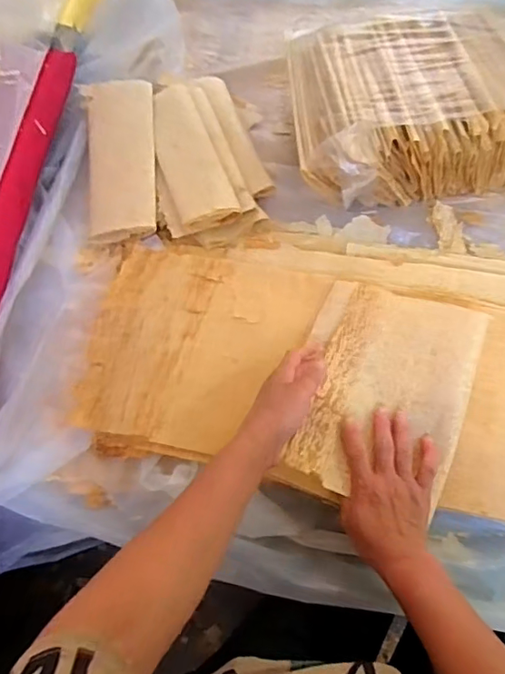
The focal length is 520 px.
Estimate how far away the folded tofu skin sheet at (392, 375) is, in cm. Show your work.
Edge pixels: (381, 288), (335, 495)
Physical size ≈ 24.5 cm
Apparent size = √((381 − 335)² + (495 − 288)²) = 212 px
Distance = focal length × physical size / apparent size = 520 × 24.5 / 212 = 60.1 cm
